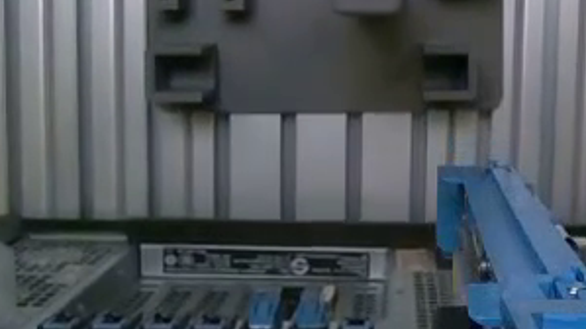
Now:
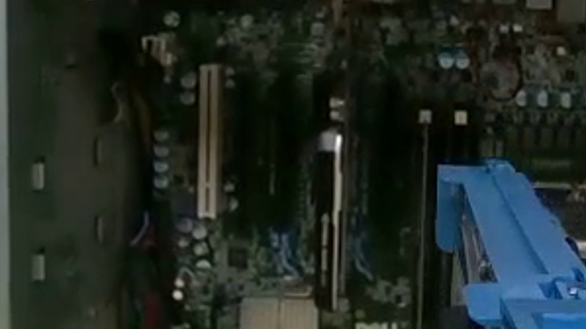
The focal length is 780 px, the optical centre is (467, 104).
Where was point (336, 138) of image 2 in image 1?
out of view
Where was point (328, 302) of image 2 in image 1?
out of view
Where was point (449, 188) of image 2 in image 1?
on the gripper
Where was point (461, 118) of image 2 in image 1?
out of view
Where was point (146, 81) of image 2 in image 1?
out of view
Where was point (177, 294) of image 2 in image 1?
out of view
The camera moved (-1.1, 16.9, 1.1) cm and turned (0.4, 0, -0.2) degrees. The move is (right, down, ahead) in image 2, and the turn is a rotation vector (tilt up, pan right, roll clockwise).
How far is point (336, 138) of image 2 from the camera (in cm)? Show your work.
In image 1: out of view, so can't triangulate
Estimated depth ≈ 38.8 cm
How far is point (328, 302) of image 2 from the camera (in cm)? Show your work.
In image 1: out of view, so can't triangulate
Estimated depth ≈ 39.2 cm
